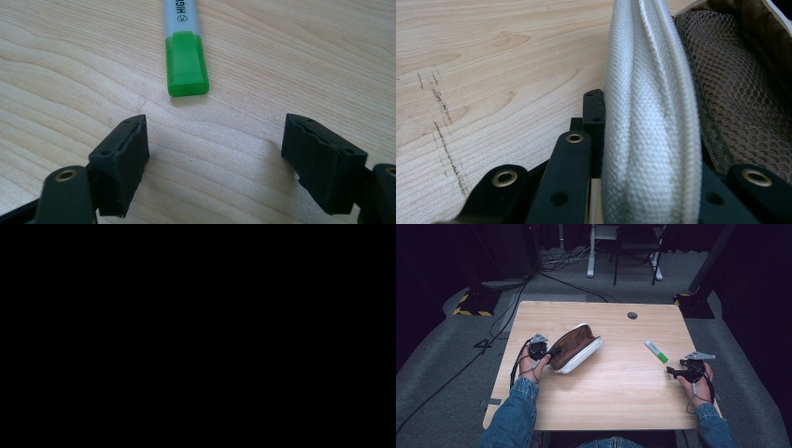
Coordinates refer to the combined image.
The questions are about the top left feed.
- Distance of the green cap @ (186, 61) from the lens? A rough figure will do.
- 12 cm
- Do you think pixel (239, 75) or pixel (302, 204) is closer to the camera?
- Pixel (302, 204)
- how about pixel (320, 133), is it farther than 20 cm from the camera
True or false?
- False
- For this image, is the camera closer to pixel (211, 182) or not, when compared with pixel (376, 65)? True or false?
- True
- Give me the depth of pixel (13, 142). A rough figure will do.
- 11 cm
